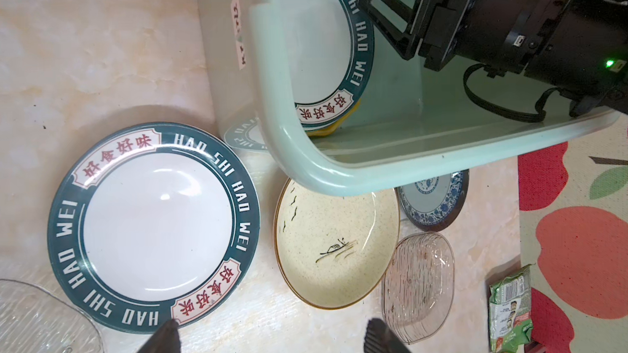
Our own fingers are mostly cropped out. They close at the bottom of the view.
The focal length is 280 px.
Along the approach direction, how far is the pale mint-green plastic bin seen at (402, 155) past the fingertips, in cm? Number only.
7.2
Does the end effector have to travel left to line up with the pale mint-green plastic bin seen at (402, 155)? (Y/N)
N.
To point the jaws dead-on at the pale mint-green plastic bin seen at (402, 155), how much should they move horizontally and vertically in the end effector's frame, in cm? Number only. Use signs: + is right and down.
[6.8, -2.8]
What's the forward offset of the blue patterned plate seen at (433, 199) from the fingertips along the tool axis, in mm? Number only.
301
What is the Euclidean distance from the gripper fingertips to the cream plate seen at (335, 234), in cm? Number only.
27.2
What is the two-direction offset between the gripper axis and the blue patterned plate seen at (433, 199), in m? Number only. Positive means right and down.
[0.247, 0.142]
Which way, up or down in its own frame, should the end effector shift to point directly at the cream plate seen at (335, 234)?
down
